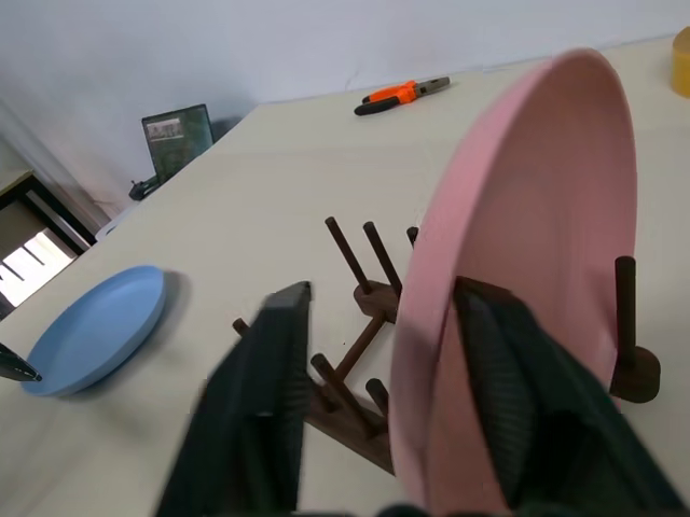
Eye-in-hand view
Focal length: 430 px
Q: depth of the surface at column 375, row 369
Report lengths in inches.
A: 12.0in.
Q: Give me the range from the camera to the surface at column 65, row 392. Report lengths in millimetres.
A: 425mm.
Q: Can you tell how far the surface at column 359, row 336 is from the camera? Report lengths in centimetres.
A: 32.7cm.
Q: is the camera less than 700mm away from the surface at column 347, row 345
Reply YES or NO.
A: YES.
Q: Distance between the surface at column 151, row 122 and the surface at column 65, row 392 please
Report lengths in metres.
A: 0.948m.
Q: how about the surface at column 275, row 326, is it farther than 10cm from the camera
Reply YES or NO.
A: NO.
